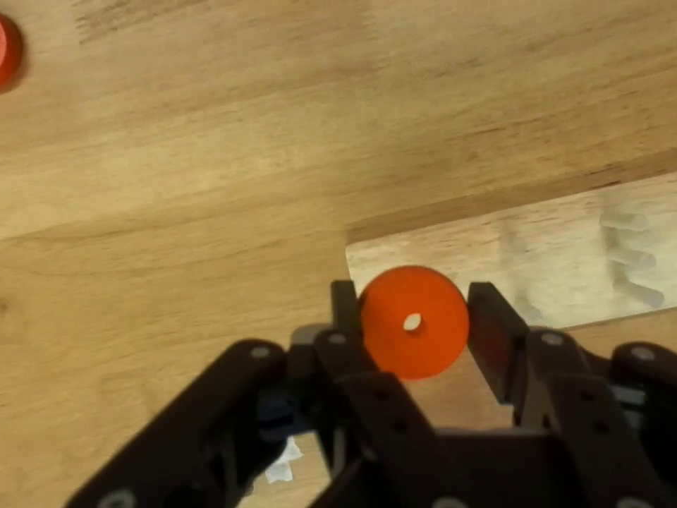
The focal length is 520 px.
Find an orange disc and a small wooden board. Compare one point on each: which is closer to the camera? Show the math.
Orange disc: pixel (414, 353), depth ≈ 16.3 cm
Small wooden board: pixel (558, 240), depth ≈ 21.4 cm
Compare the depths: 16.3 < 21.4
Closer to the camera: orange disc
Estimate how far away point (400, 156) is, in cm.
22.9
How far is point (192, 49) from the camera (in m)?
0.235
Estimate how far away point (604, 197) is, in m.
0.210
